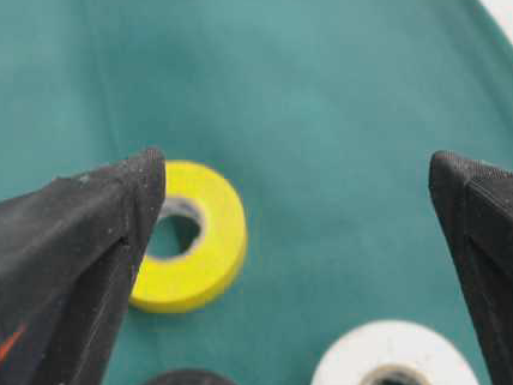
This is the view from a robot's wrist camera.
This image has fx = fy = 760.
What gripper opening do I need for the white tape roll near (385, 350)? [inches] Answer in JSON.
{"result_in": 1.1}
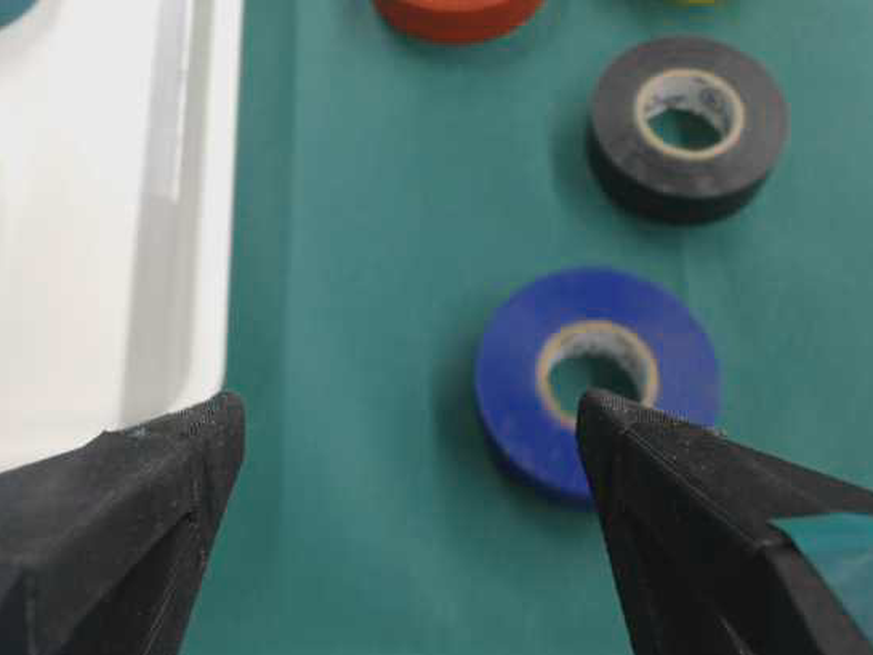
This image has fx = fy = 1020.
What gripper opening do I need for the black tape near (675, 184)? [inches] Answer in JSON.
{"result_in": 2.5}
